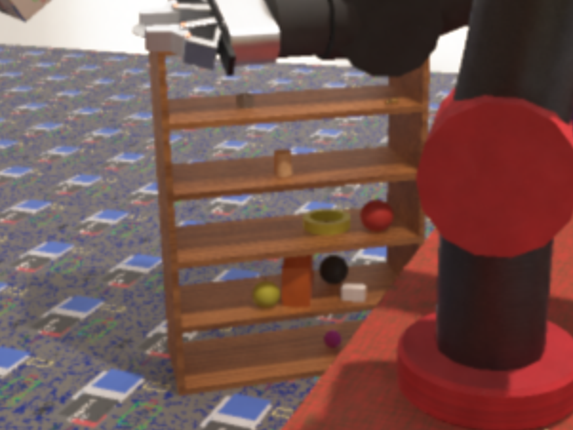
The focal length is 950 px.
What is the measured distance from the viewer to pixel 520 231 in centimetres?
63.4

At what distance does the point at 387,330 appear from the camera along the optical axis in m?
0.83

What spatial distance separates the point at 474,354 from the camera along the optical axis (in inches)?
27.25

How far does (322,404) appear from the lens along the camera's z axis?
72.2 centimetres

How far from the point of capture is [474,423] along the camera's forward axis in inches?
26.65

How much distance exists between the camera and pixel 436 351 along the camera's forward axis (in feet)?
2.37

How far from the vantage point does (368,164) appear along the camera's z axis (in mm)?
2030

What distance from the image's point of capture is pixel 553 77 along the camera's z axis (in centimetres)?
61.7
